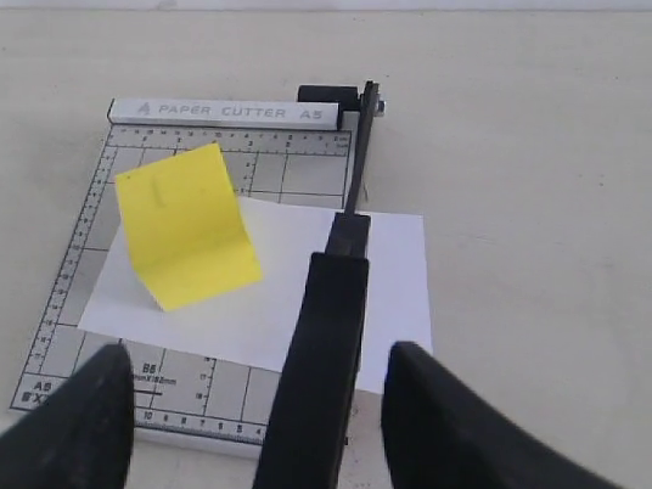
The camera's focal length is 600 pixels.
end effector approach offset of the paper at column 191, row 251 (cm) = 17.3
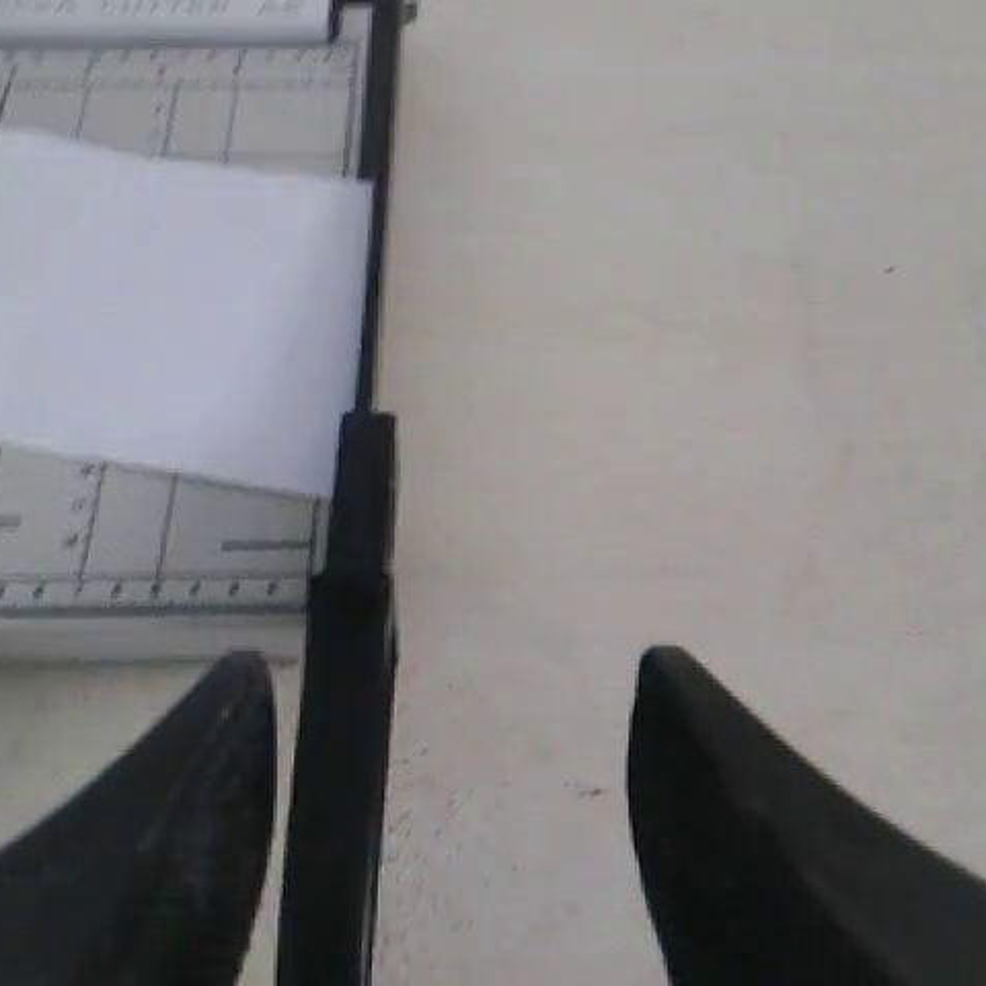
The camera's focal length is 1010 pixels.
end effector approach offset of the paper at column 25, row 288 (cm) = 20.3
